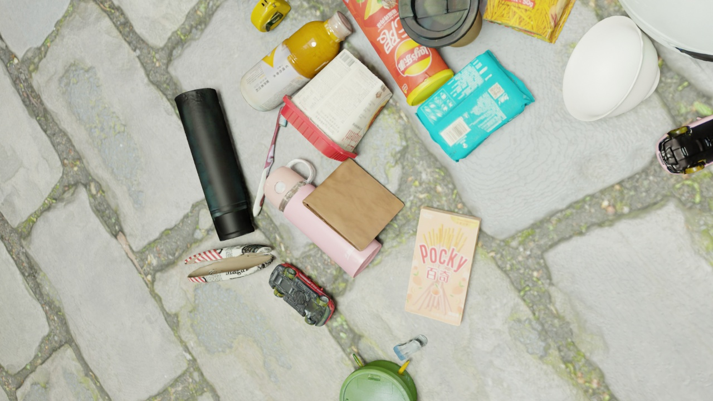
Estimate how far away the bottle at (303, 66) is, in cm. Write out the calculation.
Edges: (247, 103), (346, 17)
Physical size ≈ 19.3 cm
Apparent size = sqrt((346 - 247)^2 + (103 - 17)^2) = 131 px
Focal length ≈ 510 px
Distance from the camera = focal length * physical size / apparent size = 510 * 19.3 / 131 = 75.1 cm
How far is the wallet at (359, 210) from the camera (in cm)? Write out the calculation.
Edges: (325, 179), (383, 229)
Physical size ≈ 11.1 cm
Apparent size = sqrt((383 - 325)^2 + (229 - 179)^2) = 77 px
Distance from the camera = focal length * physical size / apparent size = 510 * 11.1 / 77 = 73.5 cm
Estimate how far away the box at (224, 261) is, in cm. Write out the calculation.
Edges: (189, 274), (274, 259)
Physical size ≈ 14.5 cm
Apparent size = sqrt((274 - 189)^2 + (274 - 259)^2) = 86 px
Distance from the camera = focal length * physical size / apparent size = 510 * 14.5 / 86 = 86.0 cm
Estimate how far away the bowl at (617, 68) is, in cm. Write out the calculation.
Edges: (611, 16), (611, 117)
Physical size ≈ 11.7 cm
Apparent size = 117 - 16 = 101 px
Distance from the camera = focal length * physical size / apparent size = 510 * 11.7 / 101 = 59.1 cm
